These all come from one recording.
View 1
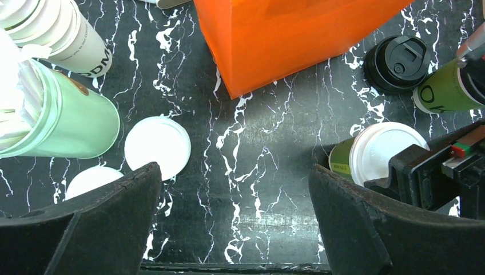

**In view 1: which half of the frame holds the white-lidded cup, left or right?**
Left

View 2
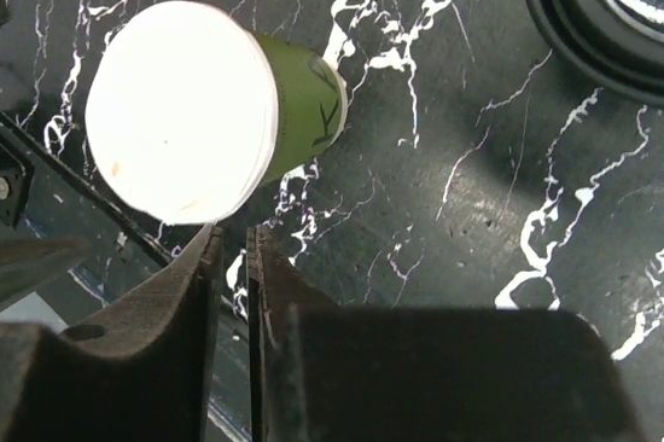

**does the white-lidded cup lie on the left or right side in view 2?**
Left

